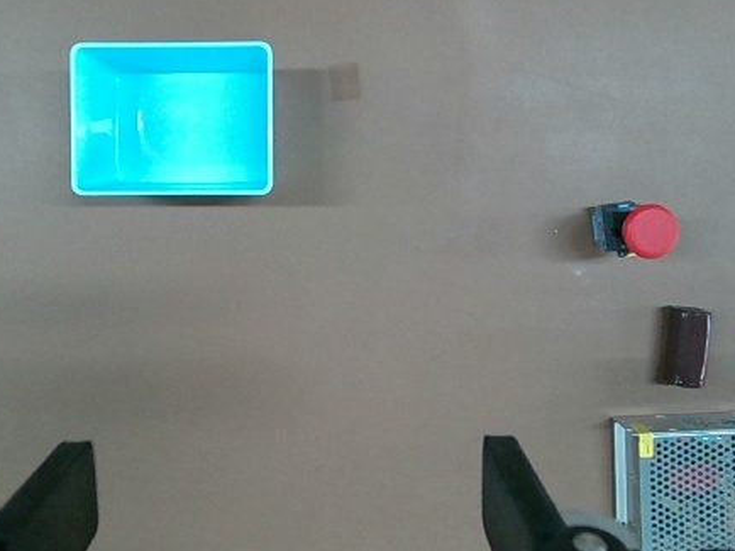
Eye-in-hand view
<question>Wider than 9.3 centimeters? I mean the red cap.</question>
<answer>no</answer>
<question>Guess how far the red cap is from the lens. In cm, please. Answer in a sentence.</question>
<answer>The distance between the lens and the red cap is 45.6 centimeters.</answer>
